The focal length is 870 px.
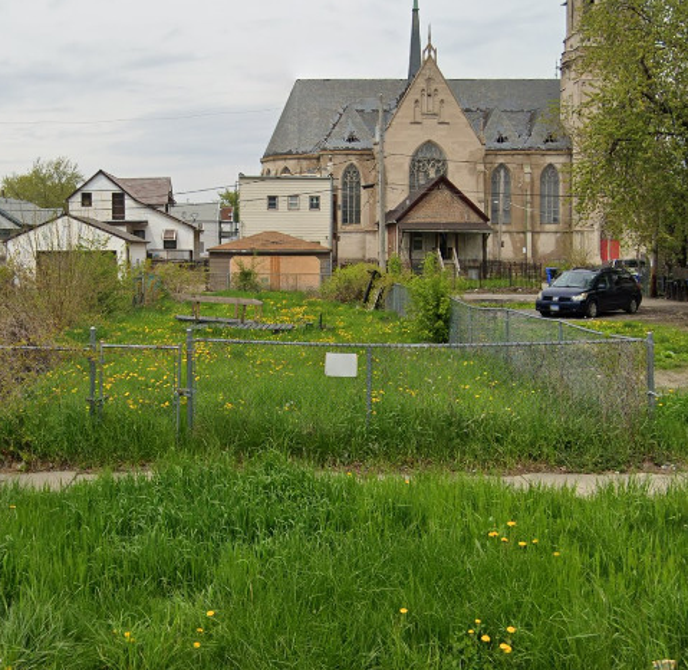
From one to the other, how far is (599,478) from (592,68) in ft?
106

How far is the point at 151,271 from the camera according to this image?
38422mm

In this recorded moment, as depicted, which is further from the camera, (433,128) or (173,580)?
(433,128)

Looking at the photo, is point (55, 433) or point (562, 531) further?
point (55, 433)

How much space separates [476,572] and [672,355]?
14668 millimetres

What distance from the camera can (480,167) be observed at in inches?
2744

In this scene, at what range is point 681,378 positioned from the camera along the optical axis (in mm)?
15346

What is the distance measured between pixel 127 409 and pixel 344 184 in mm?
62483

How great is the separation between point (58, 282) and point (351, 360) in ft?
43.0

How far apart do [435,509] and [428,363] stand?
3678 mm

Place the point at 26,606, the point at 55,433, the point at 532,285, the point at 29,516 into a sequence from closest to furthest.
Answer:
the point at 26,606, the point at 29,516, the point at 55,433, the point at 532,285

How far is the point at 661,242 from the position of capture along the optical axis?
4258 cm

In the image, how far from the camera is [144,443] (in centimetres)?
860

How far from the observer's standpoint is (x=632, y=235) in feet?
159

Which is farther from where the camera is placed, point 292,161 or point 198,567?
point 292,161

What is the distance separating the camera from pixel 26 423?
864 centimetres

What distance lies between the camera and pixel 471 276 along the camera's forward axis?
193 feet

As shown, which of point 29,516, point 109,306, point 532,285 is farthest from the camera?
point 532,285

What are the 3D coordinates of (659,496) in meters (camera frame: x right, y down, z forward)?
(2.41, 1.24, 6.96)

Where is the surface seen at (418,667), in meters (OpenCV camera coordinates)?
(0.35, 1.60, 4.22)

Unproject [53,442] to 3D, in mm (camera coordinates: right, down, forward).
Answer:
(-2921, 1079, 8501)

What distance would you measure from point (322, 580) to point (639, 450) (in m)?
5.26

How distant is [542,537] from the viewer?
5.92 m
